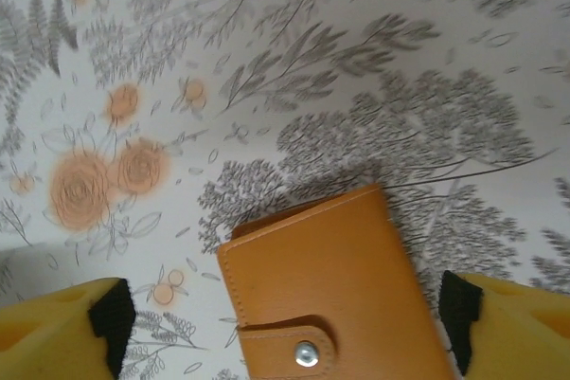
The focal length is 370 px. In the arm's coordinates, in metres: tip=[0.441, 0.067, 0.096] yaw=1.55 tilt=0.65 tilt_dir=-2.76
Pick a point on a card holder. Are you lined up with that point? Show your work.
Card holder: pixel (327, 295)
Spot straight below the gripper: (328, 260)
Error right in the picture ≈ -0.001 m
Error up in the picture ≈ -0.014 m
Picture right, in the arm's axes = (cos(yaw), sin(yaw)) = (cos(1.55), sin(1.55)) = (0.021, 1.000)
Picture up, in the arm's axes = (-sin(yaw), cos(yaw)) = (-1.000, 0.021)
Move = error right × picture right + error up × picture up = -0.001 × (0.021, 1.000) + (-0.014) × (-1.000, 0.021) = (0.014, -0.001) m
Target = tip + move = (0.441, 0.067) + (0.014, -0.001) = (0.455, 0.066) m
Length of the move = √(0.014² + (-0.001)²) = 0.014 m
Lined up (within 0.02 m)? 0.014 < 0.02, so yes
